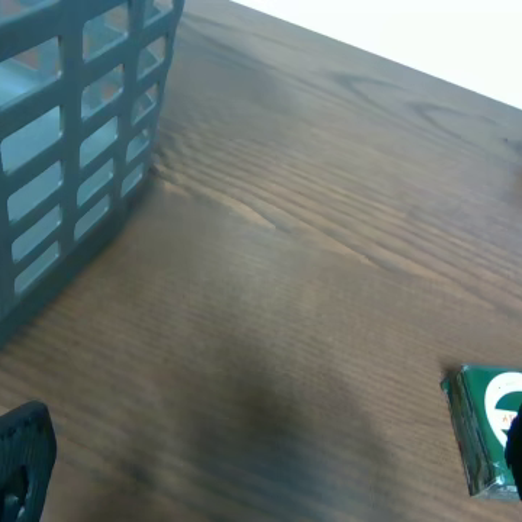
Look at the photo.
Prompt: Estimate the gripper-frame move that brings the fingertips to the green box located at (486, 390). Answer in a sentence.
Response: Move 109 mm to the right, 97 mm down and 121 mm forward.

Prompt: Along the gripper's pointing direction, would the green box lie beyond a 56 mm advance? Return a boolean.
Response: True

